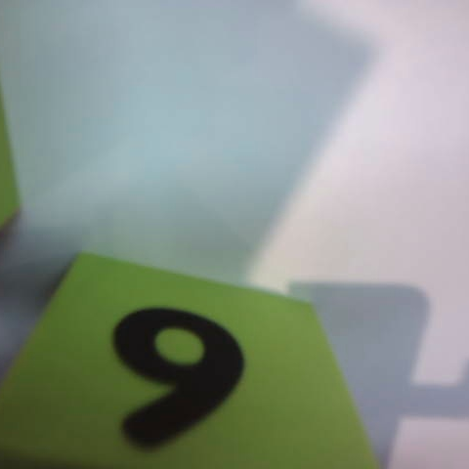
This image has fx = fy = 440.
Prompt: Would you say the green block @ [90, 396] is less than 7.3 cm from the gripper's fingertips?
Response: yep

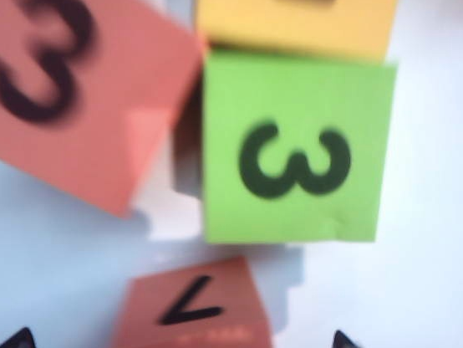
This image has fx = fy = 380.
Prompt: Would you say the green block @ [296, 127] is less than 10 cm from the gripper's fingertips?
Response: yep

